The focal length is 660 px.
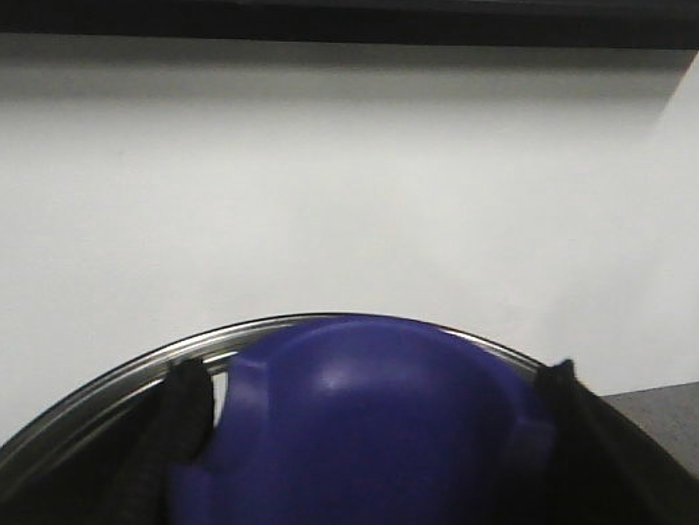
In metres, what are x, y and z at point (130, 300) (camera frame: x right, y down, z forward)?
(-0.131, 0.022, 0.407)

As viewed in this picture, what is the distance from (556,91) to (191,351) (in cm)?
32.5

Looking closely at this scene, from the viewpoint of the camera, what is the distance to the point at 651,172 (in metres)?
0.464

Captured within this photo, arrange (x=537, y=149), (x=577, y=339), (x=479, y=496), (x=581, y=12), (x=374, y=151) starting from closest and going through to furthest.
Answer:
(x=479, y=496), (x=581, y=12), (x=374, y=151), (x=537, y=149), (x=577, y=339)

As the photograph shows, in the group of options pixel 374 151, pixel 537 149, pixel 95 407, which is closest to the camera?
pixel 95 407

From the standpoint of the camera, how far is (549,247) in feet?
1.550

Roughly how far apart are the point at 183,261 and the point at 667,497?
1.171 feet

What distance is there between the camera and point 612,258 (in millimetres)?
492

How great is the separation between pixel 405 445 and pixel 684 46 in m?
0.340

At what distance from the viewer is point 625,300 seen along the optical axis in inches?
20.31

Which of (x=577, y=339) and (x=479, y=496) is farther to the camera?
(x=577, y=339)

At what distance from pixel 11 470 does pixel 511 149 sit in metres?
0.351

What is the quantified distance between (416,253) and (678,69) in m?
0.215

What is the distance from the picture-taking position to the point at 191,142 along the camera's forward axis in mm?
371

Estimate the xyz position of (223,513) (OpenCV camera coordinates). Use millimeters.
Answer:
(-17, 34, 94)

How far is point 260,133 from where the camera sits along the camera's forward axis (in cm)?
37.8

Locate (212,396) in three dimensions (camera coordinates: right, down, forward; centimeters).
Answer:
(-2.2, 2.2, 11.1)

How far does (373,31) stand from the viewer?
310 mm

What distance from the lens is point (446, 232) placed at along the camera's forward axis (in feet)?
1.456

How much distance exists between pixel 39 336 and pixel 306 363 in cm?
33.7

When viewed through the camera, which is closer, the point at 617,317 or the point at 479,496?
the point at 479,496

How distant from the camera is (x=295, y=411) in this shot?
0.111m

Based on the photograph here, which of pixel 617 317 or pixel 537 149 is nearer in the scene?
pixel 537 149
